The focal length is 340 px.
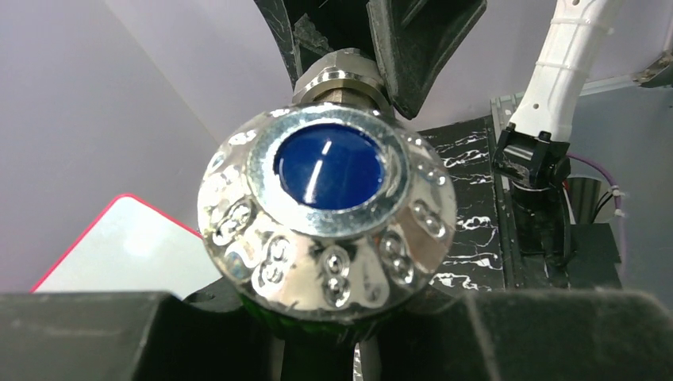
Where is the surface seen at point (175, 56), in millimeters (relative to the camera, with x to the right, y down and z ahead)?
(-373, -331, 821)

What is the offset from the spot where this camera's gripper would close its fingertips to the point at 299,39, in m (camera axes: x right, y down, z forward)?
(-0.012, -0.088, 0.006)

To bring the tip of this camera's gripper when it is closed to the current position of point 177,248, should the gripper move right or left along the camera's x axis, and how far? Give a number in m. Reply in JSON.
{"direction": "left", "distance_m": 0.276}

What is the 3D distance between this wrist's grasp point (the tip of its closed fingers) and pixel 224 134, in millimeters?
908

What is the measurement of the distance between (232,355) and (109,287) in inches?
25.57

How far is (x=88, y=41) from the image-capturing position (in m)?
0.72

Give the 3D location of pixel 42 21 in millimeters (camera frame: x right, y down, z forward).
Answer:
(-551, -329, 648)

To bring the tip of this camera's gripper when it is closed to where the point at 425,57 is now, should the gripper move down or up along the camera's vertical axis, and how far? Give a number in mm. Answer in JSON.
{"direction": "up", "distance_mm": 76}

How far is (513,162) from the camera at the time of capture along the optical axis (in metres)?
0.46

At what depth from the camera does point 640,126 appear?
55.5cm

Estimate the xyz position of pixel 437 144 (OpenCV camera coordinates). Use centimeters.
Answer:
(22.7, -10.3, 72.5)

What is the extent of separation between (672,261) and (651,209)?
8.0cm

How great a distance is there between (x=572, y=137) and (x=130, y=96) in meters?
0.92

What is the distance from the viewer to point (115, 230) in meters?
0.60

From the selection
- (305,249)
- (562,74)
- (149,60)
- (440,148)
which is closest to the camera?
(305,249)

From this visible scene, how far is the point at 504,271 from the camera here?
1.618ft

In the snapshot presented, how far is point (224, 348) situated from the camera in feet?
0.14

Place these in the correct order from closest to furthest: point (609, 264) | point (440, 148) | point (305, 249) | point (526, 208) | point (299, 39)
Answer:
1. point (305, 249)
2. point (299, 39)
3. point (609, 264)
4. point (526, 208)
5. point (440, 148)

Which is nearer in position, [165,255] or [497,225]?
[497,225]

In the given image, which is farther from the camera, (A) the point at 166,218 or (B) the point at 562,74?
(A) the point at 166,218

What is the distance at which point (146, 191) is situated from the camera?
80.0cm

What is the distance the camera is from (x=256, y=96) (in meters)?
0.86

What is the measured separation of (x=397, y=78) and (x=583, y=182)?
55.0 cm

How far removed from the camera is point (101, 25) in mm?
748

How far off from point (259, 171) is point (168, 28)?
890mm

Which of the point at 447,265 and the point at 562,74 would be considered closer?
the point at 562,74

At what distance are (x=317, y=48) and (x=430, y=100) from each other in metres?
0.66
